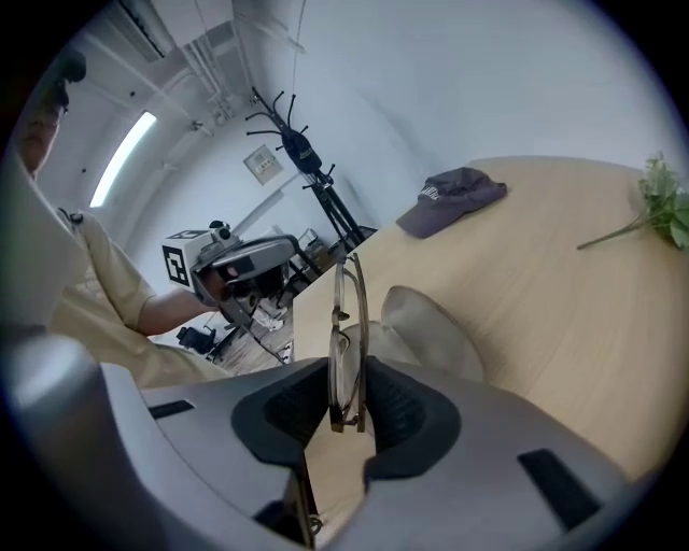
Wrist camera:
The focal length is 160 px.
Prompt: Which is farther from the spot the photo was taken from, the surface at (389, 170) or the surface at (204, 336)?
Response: The surface at (204, 336)

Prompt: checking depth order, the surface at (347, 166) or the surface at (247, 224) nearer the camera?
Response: The surface at (347, 166)

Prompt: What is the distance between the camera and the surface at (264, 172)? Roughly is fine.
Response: Approx. 9 ft

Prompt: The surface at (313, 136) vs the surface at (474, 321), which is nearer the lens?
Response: The surface at (474, 321)

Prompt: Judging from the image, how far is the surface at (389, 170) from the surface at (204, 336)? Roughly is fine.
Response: Approx. 15 ft

